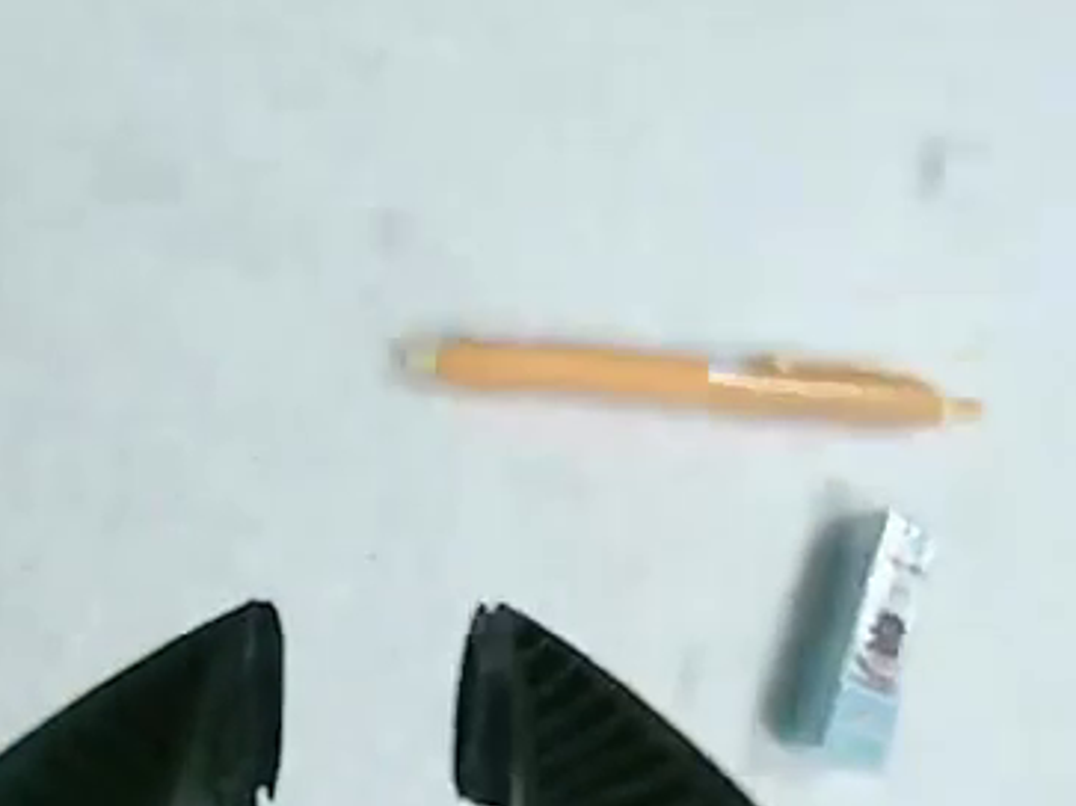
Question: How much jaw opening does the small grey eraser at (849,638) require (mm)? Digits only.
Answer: 29

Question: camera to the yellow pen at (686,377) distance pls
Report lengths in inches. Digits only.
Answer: 13.2

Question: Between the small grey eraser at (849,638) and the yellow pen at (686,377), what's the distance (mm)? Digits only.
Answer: 75

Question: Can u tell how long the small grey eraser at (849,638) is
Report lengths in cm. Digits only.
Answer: 6.6

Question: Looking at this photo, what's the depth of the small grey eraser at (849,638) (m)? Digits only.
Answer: 0.328

